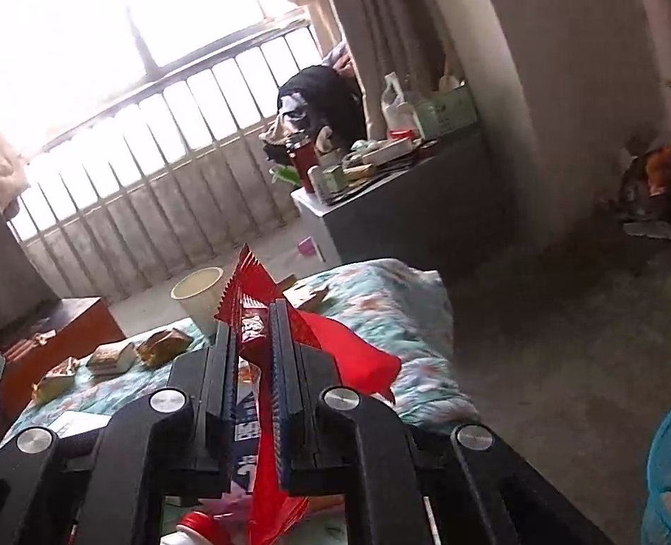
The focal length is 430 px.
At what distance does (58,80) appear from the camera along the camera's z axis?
1.974 m

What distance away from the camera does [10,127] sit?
5.980 ft

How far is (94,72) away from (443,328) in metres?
2.412

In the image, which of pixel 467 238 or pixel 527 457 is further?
pixel 467 238

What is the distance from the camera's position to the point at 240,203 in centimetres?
245.0

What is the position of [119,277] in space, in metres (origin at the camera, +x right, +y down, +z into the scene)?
(-1.296, 0.056, 2.399)

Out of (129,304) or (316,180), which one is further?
(129,304)

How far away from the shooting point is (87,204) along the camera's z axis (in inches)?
86.14

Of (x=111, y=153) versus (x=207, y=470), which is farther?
(x=111, y=153)

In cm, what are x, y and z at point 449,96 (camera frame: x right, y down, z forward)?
(36.4, -51.5, 121.0)

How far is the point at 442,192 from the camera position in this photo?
1.240m

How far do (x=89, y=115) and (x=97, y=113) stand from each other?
0.229 ft

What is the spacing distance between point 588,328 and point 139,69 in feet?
8.182

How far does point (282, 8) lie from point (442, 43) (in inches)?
49.92

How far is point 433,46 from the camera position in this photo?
133.9 cm

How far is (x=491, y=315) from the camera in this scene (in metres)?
1.170

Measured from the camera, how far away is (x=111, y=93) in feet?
6.940

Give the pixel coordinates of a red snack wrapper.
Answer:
(266, 498)
